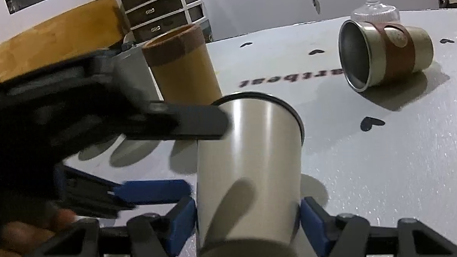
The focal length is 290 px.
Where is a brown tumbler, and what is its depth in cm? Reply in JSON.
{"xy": [183, 69], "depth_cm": 29.2}
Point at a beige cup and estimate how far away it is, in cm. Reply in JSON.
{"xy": [250, 185], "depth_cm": 11.8}
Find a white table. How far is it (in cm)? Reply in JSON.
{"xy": [437, 173], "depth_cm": 18.0}
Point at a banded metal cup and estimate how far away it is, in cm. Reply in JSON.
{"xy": [385, 57], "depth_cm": 26.8}
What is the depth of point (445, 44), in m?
0.360
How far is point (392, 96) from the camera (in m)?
0.285
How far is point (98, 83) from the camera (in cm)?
8.9
